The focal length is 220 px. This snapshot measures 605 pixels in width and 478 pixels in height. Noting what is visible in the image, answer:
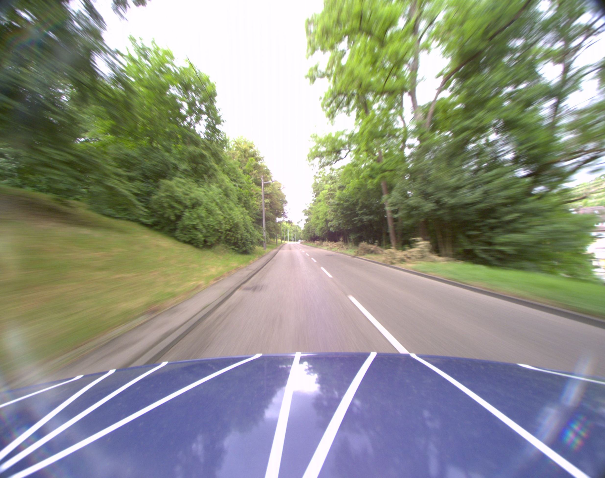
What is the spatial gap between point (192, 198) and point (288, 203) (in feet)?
192

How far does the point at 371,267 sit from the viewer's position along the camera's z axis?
12191mm

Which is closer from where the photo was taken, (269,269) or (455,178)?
(455,178)

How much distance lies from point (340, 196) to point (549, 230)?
16.9 metres

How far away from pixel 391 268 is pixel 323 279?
3.97 m

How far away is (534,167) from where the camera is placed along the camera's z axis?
10.5m

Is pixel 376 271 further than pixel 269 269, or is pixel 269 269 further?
pixel 269 269

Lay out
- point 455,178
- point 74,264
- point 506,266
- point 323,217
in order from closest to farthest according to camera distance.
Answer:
point 74,264
point 455,178
point 506,266
point 323,217

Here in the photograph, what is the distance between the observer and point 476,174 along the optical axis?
465 inches

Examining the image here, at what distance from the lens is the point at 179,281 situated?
7.29 metres

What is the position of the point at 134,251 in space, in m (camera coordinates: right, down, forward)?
(-6.58, 0.47, 8.54)

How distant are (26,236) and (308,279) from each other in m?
8.89

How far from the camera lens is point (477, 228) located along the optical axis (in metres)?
11.5

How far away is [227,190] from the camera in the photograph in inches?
671

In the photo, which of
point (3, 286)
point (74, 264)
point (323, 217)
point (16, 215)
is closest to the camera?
point (3, 286)

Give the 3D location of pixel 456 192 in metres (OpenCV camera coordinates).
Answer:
(7.54, -2.27, 11.13)

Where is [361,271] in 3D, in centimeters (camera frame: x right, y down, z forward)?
(283, 160, 1089)

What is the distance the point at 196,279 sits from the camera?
26.0 ft

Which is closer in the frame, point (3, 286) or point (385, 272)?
point (3, 286)

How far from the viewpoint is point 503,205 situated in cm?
965

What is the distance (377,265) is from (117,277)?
11.5m

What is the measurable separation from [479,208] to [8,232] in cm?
1722

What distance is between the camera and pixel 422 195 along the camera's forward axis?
11.8 m
